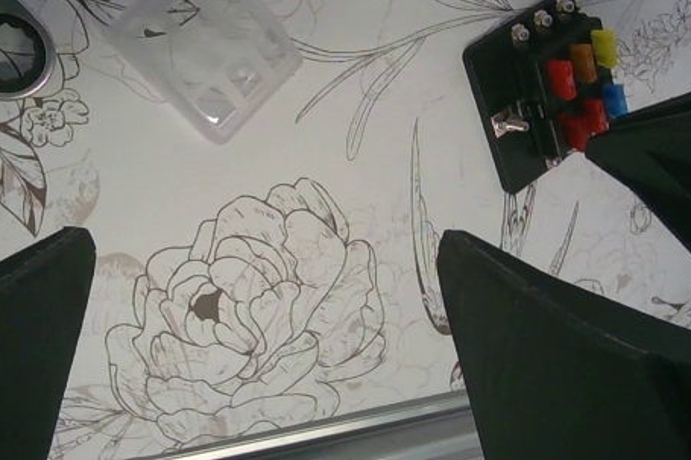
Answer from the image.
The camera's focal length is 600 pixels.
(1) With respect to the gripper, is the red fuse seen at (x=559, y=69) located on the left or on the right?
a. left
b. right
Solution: b
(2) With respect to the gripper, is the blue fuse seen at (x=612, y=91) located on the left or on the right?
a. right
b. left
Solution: a
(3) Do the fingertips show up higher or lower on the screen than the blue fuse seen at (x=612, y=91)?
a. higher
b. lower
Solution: b
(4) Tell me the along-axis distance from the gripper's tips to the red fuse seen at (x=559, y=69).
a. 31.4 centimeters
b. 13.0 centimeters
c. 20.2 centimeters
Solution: b
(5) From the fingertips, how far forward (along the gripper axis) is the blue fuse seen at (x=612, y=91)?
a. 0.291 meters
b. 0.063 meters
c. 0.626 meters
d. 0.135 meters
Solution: d
